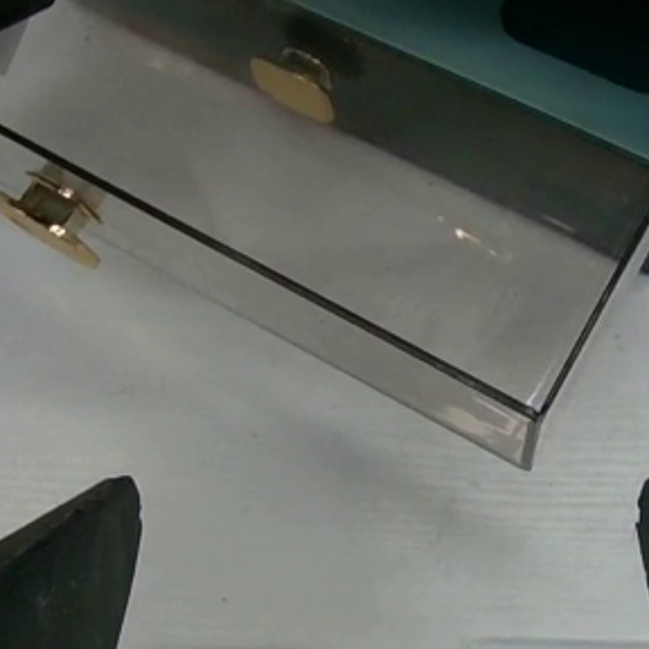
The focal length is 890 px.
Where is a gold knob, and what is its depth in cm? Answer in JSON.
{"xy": [50, 212], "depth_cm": 26.7}
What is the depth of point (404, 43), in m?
0.319
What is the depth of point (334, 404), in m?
0.368
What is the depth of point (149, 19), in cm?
41.1
